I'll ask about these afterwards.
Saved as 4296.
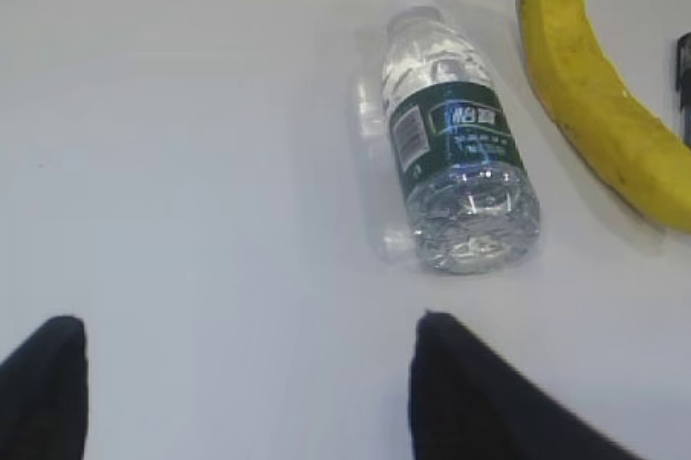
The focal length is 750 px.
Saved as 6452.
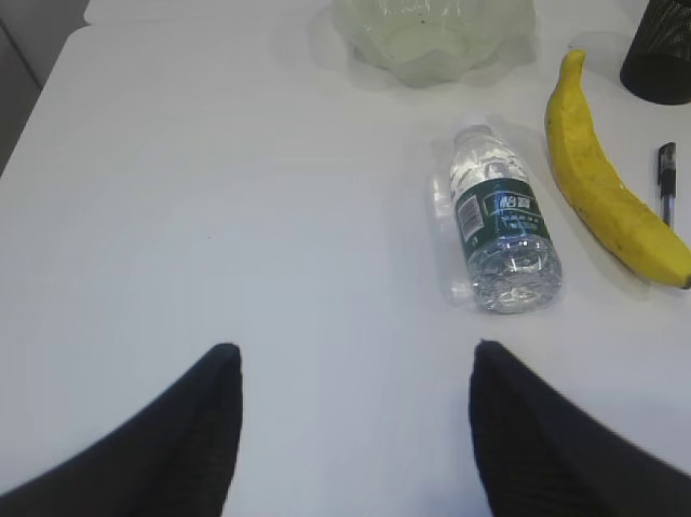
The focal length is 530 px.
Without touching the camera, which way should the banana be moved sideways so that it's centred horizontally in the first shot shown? left
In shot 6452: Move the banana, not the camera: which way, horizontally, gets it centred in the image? left
